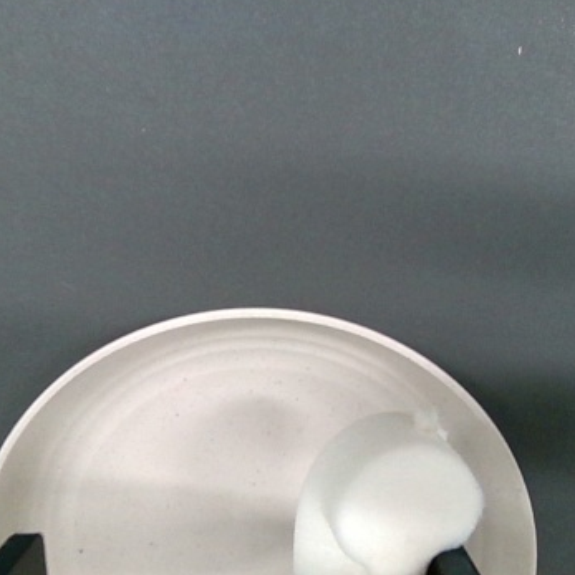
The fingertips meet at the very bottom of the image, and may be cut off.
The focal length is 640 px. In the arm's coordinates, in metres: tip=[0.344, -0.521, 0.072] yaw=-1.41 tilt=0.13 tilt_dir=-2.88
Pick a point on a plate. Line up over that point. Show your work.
Plate: at (140, 473)
Where the gripper would land: (246, 450)
Gap right in the picture ≈ -0.040 m
Gap up in the picture ≈ -0.008 m
Picture right, in the arm's axes = (cos(yaw), sin(yaw)) = (cos(-1.41), sin(-1.41)) = (0.160, -0.987)
Picture up, in the arm's axes = (-sin(yaw), cos(yaw)) = (0.987, 0.160)
Move = gap right × picture right + gap up × picture up = -0.040 × (0.160, -0.987) + (-0.008) × (0.987, 0.160) = (-0.014, 0.038) m
New position = tip + move = (0.344, -0.521) + (-0.014, 0.038) = (0.330, -0.483) m
Distance to move = √((-0.014)² + 0.038²) = 0.040 m
Lined up already (within 0.02 m)? 0.040 ≥ 0.02, so no
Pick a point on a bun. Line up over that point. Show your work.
Bun: at (390, 514)
Where the gripper would land: (246, 450)
Gap right in the picture ≈ 0.036 m
Gap up in the picture ≈ 0.026 m (measured parallel to the ground, though from here the point appears below the landing spot)
Picture right, in the arm's axes = (cos(yaw), sin(yaw)) = (cos(-1.41), sin(-1.41)) = (0.160, -0.987)
Picture up, in the arm's axes = (-sin(yaw), cos(yaw)) = (0.987, 0.160)
Move = gap right × picture right + gap up × picture up = 0.036 × (0.160, -0.987) + 0.026 × (0.987, 0.160) = (0.031, -0.031) m
New position = tip + move = (0.344, -0.521) + (0.031, -0.031) = (0.375, -0.552) m
Distance to move = √(0.031² + (-0.031)²) = 0.044 m
Lined up already (within 0.02 m)? 0.044 ≥ 0.02, so no
